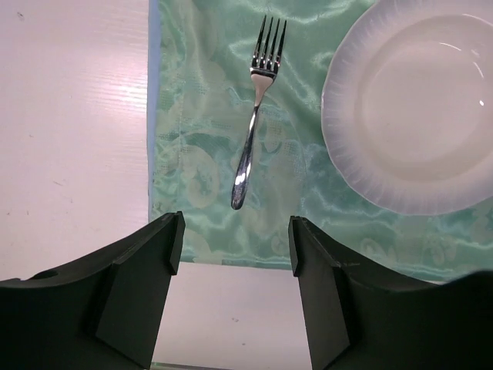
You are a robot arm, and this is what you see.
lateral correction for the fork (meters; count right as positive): 0.022
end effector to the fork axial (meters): 0.194
